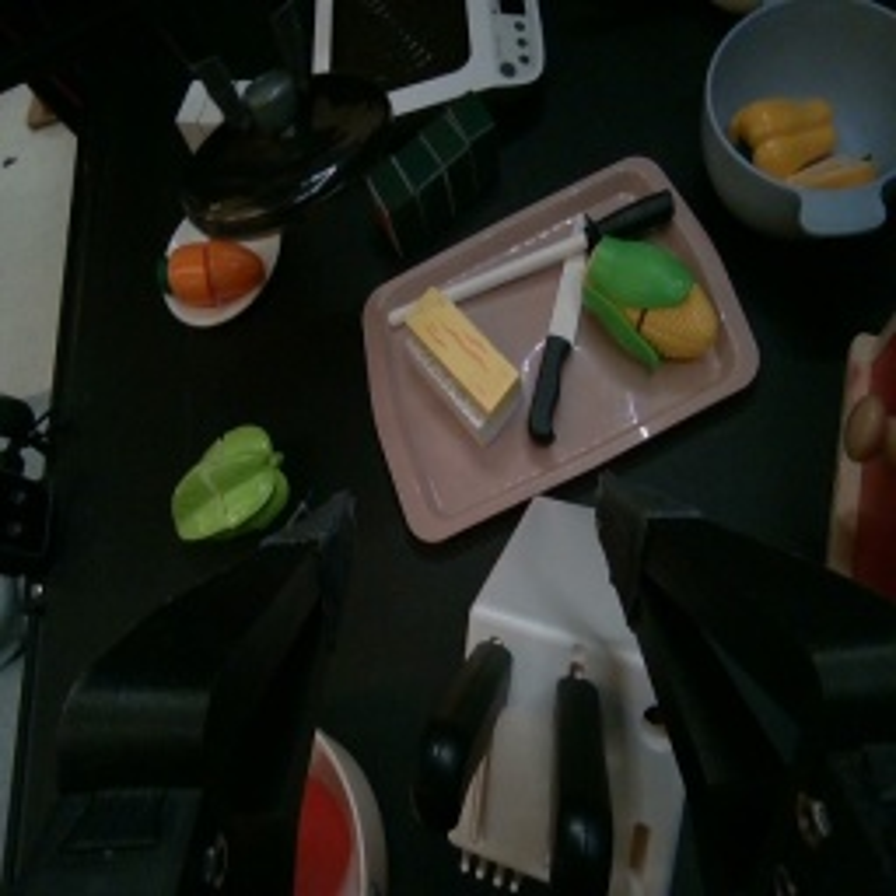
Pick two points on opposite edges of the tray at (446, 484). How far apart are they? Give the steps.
Real size ≈ 22.0 cm
Edges: (379, 427), (714, 260)
Apparent size = √((714 − 379)² + (427 − 260)²) = 374 px
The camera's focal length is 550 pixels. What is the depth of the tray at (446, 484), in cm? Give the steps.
Depth = focal length × real size / apparent size = 550 × 22.0 / 374 = 32.4 cm
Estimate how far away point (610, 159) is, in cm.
38.8
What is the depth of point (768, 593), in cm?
8.5
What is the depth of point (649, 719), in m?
0.16
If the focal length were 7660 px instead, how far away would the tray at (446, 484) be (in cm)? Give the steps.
Depth = focal length × real size / apparent size = 7660 × 22.0 / 374 = 450.6 cm
